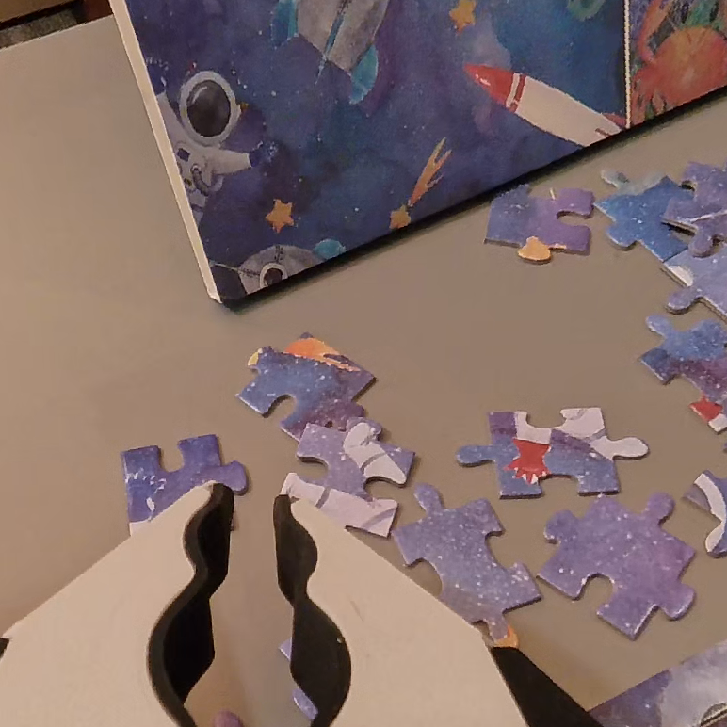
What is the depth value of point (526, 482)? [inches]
8.3 in
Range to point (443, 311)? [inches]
9.8 in
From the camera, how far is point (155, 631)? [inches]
3.5 in
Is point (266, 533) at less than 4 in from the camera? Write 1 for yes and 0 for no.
0
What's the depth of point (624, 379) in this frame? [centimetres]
23.4 cm
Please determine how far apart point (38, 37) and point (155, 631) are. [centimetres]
31.0 cm
